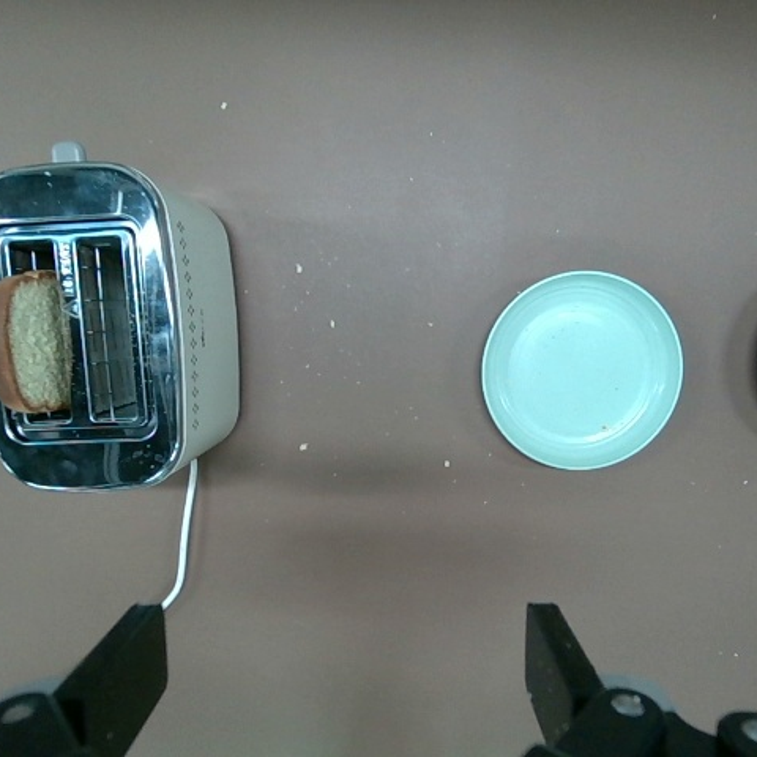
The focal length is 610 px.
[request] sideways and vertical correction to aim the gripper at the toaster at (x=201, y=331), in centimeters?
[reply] left: 14.5, up: 7.6
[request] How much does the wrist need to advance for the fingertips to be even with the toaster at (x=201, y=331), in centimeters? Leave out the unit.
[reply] 35.3
